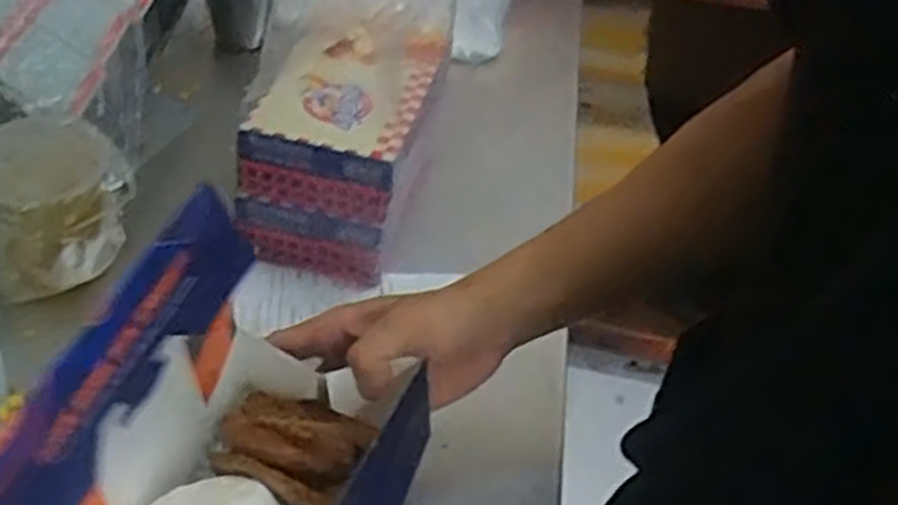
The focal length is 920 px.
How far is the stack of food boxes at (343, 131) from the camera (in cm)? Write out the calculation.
Edges: (389, 12), (318, 274)
Actual size ~ 20.4 cm
Size in the image = sqrt((389 - 318)**2 + (274 - 12)**2) = 271 px
Distance from the camera = focal length * actual size / size in the image = 920 * 20.4 / 271 = 69.3 cm
